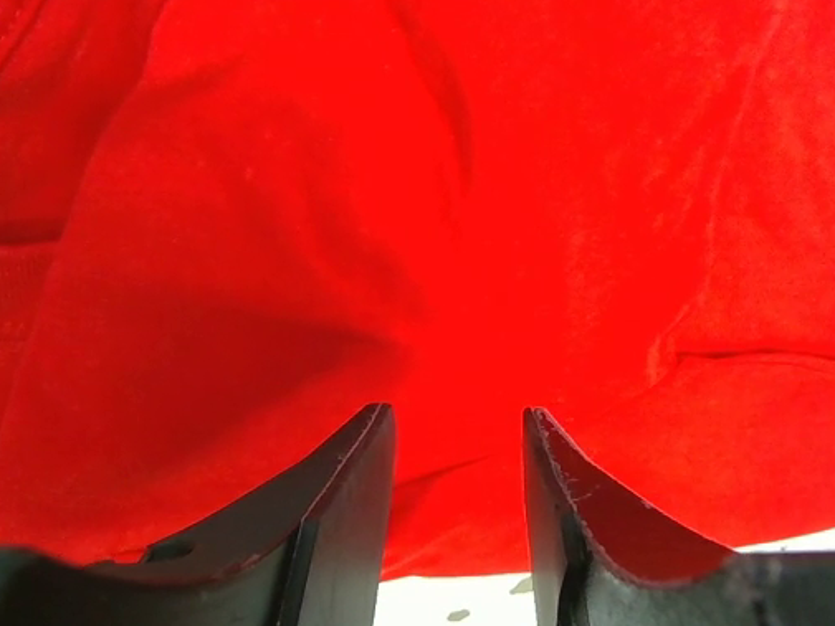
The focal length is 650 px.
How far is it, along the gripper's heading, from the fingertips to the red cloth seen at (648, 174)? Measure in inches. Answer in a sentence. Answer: The axial distance from the jaws to the red cloth seen at (648, 174) is 3.2 in.
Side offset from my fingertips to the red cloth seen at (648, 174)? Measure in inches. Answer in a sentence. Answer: To line the gripper up with the red cloth seen at (648, 174), it needs to move 2.2 in right.
